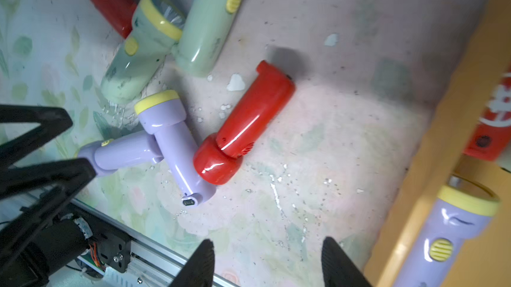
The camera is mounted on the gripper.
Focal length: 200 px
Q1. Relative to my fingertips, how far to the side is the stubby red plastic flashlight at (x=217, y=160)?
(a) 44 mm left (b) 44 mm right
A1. a

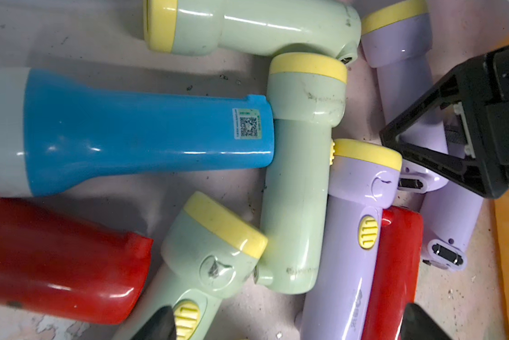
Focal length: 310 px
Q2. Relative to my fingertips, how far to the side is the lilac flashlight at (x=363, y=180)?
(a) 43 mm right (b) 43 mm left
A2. a

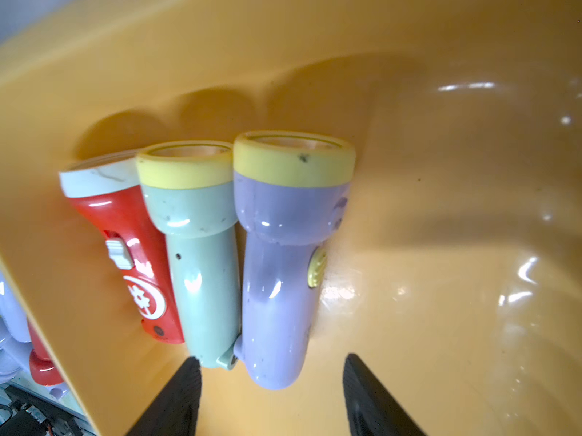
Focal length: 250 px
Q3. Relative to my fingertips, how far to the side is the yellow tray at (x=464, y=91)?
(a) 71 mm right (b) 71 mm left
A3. a

